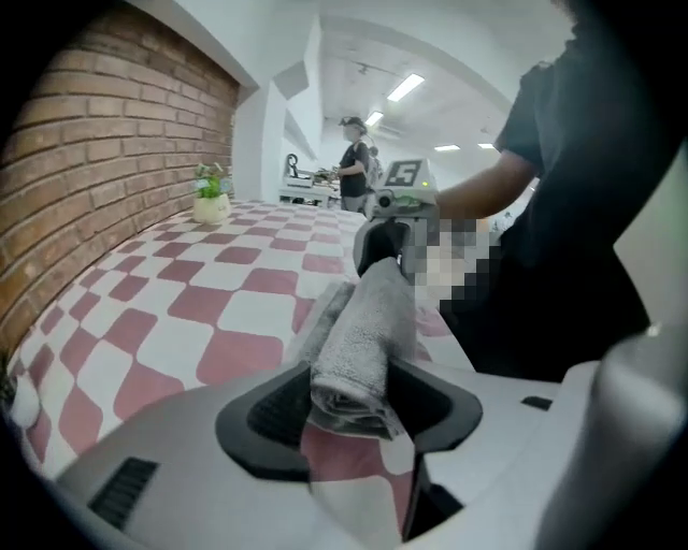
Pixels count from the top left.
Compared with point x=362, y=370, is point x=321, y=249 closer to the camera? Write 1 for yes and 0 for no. 0
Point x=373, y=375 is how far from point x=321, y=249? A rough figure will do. 0.32 m
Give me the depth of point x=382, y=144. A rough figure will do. 3.90 m
